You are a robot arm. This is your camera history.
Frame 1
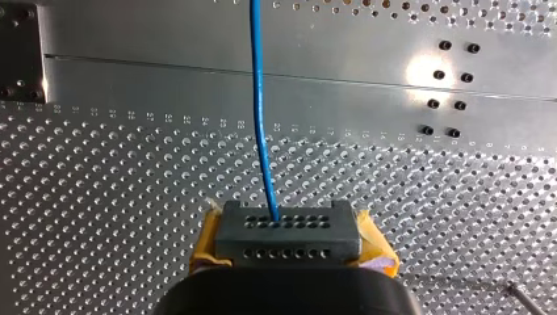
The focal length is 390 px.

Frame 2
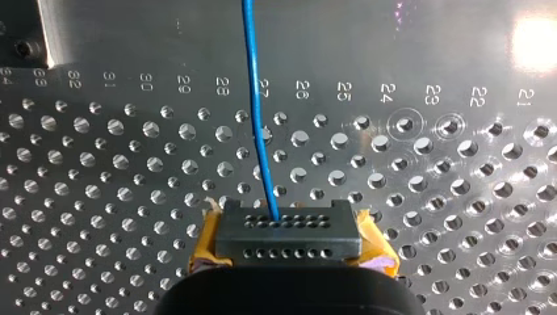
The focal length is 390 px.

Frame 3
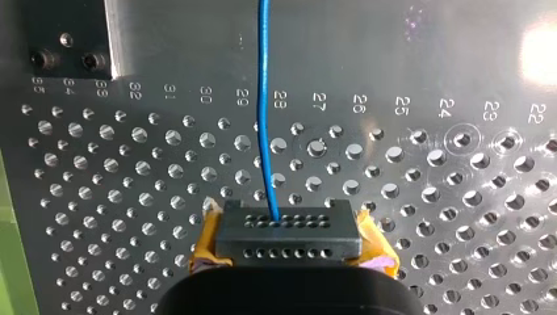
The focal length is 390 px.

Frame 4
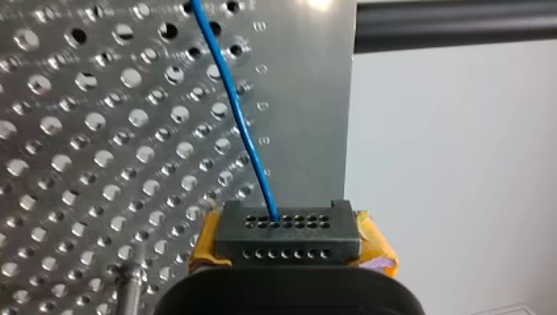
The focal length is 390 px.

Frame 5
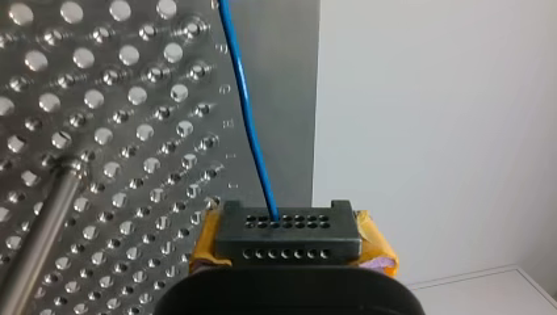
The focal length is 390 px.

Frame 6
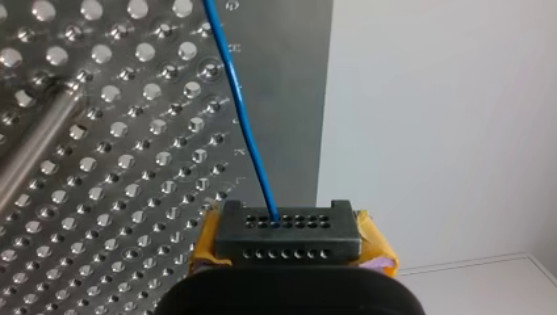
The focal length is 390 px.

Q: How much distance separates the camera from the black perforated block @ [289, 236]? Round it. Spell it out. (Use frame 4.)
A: Eleven centimetres
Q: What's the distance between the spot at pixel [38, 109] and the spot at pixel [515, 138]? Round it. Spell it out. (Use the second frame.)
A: Twenty-four centimetres
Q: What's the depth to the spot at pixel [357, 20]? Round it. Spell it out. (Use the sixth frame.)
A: Eighty-three centimetres
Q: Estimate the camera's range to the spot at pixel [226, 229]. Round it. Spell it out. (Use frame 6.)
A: Eleven centimetres
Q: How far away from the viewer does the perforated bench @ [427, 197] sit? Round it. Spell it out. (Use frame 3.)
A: Twenty-one centimetres
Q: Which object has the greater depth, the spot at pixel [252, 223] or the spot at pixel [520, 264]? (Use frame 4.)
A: The spot at pixel [520, 264]
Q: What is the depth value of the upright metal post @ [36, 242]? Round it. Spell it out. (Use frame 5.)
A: Sixteen centimetres
